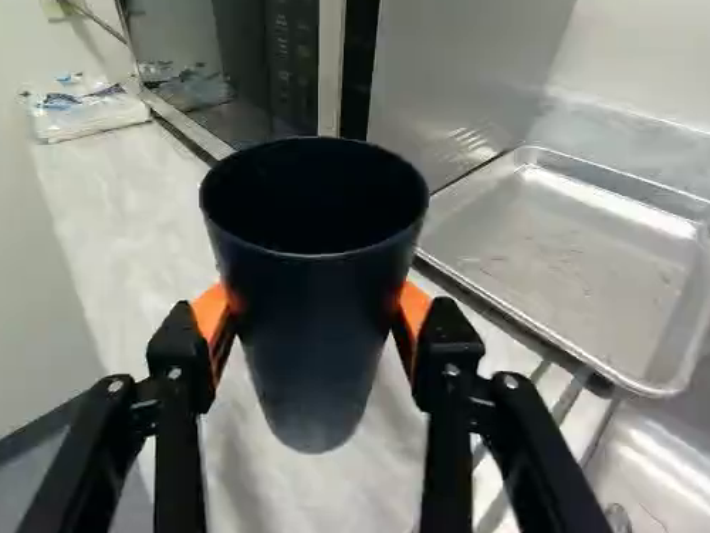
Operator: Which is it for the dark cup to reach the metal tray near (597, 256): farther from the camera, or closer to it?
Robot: farther
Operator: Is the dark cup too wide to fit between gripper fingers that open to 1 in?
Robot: yes
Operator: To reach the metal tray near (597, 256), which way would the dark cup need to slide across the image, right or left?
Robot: right
